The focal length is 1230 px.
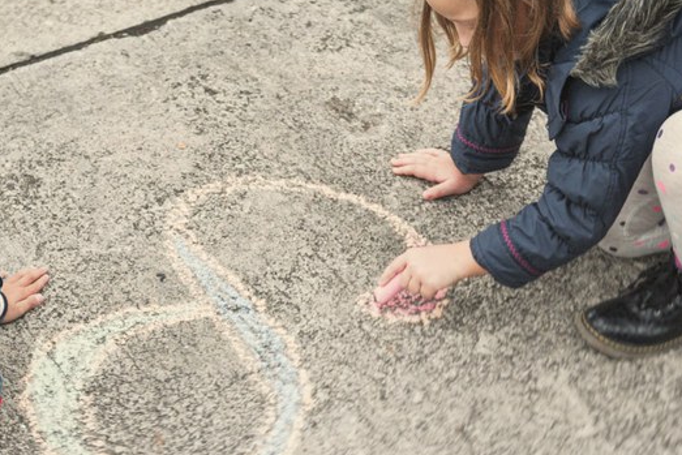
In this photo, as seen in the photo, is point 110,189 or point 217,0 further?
point 217,0

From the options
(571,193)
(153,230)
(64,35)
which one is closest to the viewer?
(571,193)

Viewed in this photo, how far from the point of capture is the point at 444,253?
8.40 ft

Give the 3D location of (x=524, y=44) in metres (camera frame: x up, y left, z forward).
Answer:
(0.35, -0.35, 2.41)

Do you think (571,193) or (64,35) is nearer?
(571,193)

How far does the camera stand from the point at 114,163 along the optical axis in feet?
9.88

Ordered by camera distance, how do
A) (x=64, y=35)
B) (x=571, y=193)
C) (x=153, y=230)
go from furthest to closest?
(x=64, y=35) → (x=153, y=230) → (x=571, y=193)

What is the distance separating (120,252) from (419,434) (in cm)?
83

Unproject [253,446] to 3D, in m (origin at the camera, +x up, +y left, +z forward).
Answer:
(-0.43, 0.17, 2.40)

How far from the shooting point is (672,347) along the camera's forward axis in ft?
8.56

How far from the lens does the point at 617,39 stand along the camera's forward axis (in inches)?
91.8

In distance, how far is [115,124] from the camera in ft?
10.2

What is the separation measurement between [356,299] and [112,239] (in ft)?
1.93

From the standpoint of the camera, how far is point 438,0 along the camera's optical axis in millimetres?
2377

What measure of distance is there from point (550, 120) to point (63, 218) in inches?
45.0

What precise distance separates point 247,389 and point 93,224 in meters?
0.62

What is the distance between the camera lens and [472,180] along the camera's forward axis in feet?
9.71

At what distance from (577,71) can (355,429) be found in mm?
806

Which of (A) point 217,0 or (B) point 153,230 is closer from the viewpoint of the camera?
(B) point 153,230

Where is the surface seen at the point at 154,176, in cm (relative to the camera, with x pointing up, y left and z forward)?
(12, 46, 298)

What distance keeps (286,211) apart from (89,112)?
2.06ft

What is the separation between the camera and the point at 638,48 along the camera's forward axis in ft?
7.67

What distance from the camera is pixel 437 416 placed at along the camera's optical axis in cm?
247
